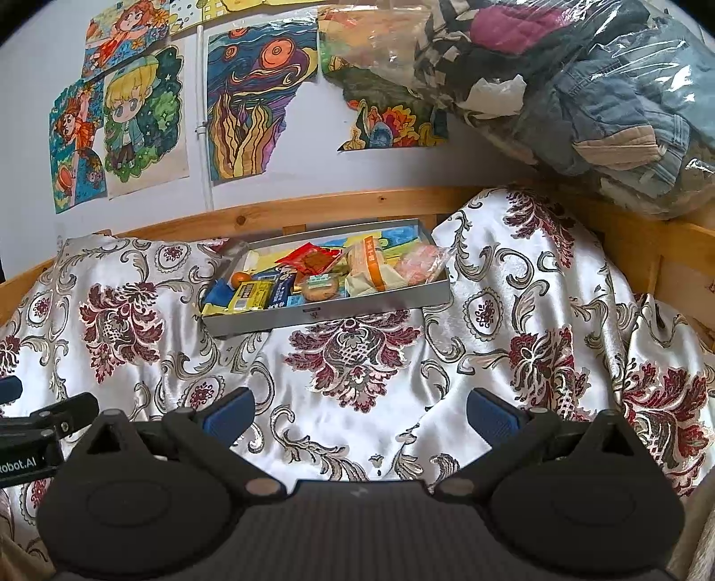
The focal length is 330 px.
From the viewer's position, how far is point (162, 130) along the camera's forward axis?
594mm

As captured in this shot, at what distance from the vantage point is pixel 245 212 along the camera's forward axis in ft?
2.050

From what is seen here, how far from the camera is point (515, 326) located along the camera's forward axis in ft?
1.125

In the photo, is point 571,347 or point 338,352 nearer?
point 571,347

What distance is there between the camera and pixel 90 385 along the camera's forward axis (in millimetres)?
332

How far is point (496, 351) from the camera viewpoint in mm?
360

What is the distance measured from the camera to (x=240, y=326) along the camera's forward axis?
45.5 cm

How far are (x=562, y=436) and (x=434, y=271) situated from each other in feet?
1.242

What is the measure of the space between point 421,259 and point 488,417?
37.4 cm

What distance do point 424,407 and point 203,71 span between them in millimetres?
805

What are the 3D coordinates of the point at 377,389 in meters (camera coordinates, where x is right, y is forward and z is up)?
(0.019, 0.371, -0.090)

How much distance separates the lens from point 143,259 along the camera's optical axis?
491 mm

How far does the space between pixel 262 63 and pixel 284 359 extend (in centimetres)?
63.5

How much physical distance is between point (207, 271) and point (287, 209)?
7.96 inches

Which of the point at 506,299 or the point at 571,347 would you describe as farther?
the point at 506,299

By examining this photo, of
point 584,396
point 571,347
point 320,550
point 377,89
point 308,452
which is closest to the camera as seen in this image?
point 320,550

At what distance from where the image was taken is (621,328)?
0.308 meters

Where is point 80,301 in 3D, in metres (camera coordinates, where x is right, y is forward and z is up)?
(-0.438, 0.380, 0.014)

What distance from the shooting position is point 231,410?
0.341 feet

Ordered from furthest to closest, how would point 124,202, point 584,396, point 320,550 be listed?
point 124,202, point 584,396, point 320,550

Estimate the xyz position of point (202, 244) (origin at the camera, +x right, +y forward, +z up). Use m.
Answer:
(-0.309, 0.588, 0.127)

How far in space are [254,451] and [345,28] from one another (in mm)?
798

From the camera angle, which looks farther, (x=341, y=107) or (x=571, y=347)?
(x=341, y=107)
